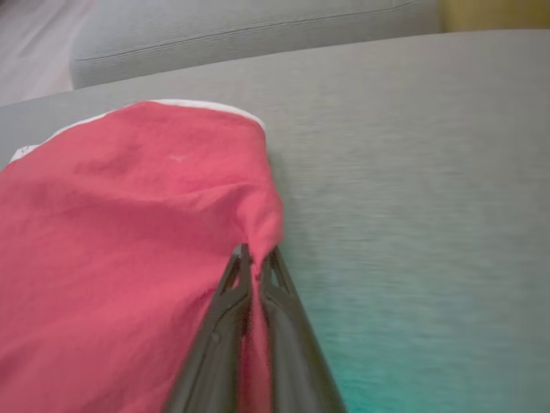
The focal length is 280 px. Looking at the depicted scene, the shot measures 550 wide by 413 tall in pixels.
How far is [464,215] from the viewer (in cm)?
15.6

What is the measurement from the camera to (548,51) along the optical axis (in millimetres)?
242

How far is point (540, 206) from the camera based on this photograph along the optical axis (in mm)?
156

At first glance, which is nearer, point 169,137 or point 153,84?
point 169,137

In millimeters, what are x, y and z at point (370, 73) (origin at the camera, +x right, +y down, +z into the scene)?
(77, -108, 243)

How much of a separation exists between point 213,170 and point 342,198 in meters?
0.077

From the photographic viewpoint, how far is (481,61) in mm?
239

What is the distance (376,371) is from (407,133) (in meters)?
0.148

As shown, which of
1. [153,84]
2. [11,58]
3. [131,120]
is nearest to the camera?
[131,120]

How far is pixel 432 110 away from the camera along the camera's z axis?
8.15 inches

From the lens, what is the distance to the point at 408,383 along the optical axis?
11.5 cm

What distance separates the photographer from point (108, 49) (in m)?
0.427

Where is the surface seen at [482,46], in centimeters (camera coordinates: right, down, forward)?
(17.2, -13.2, 25.1)

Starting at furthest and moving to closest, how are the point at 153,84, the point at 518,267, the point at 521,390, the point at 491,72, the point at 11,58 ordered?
1. the point at 11,58
2. the point at 153,84
3. the point at 491,72
4. the point at 518,267
5. the point at 521,390

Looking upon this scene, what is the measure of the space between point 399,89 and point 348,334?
0.185 meters

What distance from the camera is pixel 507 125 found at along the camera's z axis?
19.2 centimetres

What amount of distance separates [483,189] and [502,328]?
0.251ft

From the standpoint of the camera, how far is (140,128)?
6.32 inches

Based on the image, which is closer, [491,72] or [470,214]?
[470,214]

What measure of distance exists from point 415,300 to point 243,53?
1.239 feet

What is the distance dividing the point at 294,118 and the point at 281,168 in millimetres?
51

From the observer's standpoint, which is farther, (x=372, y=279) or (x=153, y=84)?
(x=153, y=84)

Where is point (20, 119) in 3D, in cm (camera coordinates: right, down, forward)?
(-27.5, -9.6, 28.6)
